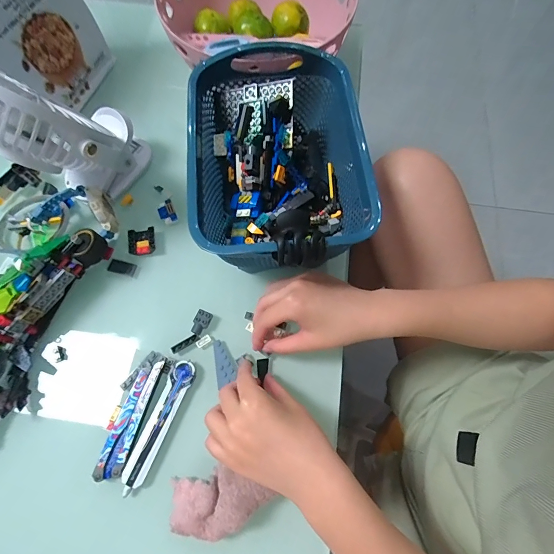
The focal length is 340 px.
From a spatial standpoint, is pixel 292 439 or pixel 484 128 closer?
pixel 292 439

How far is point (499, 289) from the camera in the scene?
1.116ft

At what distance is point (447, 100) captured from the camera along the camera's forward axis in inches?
55.48

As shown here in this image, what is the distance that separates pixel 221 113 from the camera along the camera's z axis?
400 mm

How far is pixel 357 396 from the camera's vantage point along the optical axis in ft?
2.42

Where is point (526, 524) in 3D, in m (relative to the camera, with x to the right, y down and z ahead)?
(0.183, 0.181, 0.251)

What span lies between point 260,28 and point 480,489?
57.9 cm

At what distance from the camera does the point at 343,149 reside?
1.244 feet

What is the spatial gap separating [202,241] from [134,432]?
0.20 metres

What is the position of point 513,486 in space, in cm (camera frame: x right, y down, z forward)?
(19.3, 17.1, 27.9)

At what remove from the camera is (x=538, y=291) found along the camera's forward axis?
13.05 inches

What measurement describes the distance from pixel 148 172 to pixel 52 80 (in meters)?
0.17

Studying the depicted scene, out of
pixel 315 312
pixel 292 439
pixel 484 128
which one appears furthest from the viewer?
pixel 484 128

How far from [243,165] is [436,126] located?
4.836 ft

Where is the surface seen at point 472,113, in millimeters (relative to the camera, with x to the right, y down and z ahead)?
(802, -674, 1404)

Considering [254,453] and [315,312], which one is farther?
[315,312]

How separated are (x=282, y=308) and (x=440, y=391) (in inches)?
11.15

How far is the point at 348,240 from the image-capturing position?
11.30 inches

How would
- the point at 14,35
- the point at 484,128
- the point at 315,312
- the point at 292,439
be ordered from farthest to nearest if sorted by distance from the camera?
the point at 484,128, the point at 14,35, the point at 315,312, the point at 292,439

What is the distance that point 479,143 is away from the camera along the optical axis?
1501mm

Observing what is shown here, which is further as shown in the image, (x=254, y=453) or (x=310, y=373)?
(x=310, y=373)

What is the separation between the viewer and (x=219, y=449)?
28.8 cm

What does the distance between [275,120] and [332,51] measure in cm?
15.5
